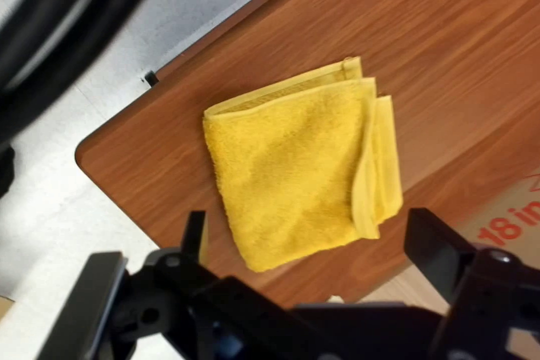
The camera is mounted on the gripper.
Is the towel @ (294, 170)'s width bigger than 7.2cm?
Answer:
Yes.
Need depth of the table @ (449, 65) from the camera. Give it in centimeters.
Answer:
About 35.3cm.
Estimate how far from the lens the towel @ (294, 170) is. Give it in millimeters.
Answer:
About 343mm.
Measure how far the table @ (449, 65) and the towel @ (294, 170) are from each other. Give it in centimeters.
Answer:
About 18.2cm.
